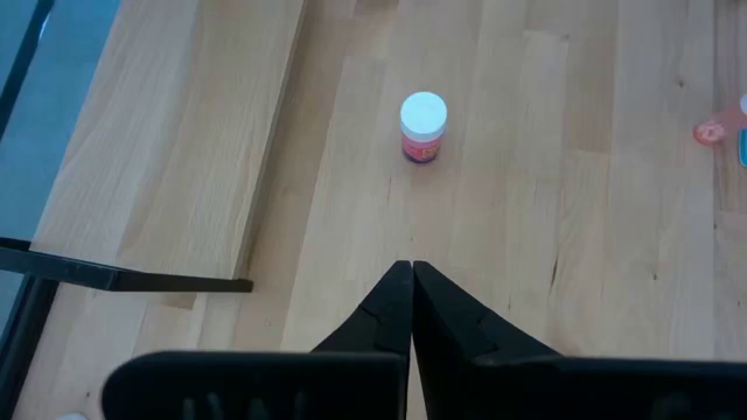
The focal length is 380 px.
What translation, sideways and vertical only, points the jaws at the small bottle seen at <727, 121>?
I'd say 30.8 centimetres to the right and 1.8 centimetres up.
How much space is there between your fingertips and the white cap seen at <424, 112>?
Around 23.3 centimetres to the white cap seen at <424, 112>.
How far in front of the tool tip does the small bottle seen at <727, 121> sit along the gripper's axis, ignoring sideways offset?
25.3 centimetres along the approach axis.
